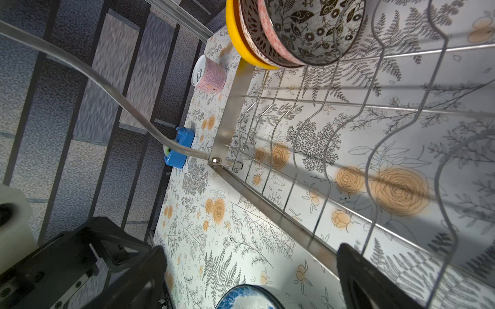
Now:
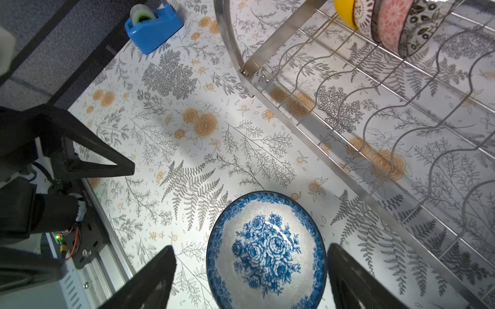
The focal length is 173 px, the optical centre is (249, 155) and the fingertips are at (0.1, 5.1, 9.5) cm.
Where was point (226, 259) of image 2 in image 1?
out of view
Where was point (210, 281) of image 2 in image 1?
out of view
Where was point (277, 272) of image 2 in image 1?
out of view
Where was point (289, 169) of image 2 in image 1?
[287, 234]
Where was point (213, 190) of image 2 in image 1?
[235, 277]
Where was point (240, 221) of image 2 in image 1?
out of view
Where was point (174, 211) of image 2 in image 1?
[214, 306]
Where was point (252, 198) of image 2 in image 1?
[233, 295]
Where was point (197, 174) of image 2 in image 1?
[221, 262]
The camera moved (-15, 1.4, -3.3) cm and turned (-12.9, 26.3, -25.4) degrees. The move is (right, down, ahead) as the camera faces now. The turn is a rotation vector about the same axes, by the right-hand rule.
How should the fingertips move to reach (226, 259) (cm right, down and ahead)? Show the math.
Same point in image 1: out of view, so can't triangulate
Depth ≈ 19.7 cm
Right of the camera ≈ -2.7 cm
Down from the camera ≈ 11.0 cm
Offset = (right, down, depth) − fingertips = (-2.7, 11.0, 19.7) − (0.1, 5.1, 9.5) = (-2.8, 5.9, 10.2) cm
If I closed now, would that point be between the fingertips? no
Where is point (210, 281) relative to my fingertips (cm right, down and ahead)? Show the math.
Same point in image 1: out of view, so can't triangulate
Depth ≈ 16.7 cm
Right of the camera ≈ -3.8 cm
Down from the camera ≈ 11.3 cm
Offset = (right, down, depth) − fingertips = (-3.8, 11.3, 16.7) − (0.1, 5.1, 9.5) = (-3.9, 6.2, 7.2) cm
If I closed now, would that point be between the fingertips? no
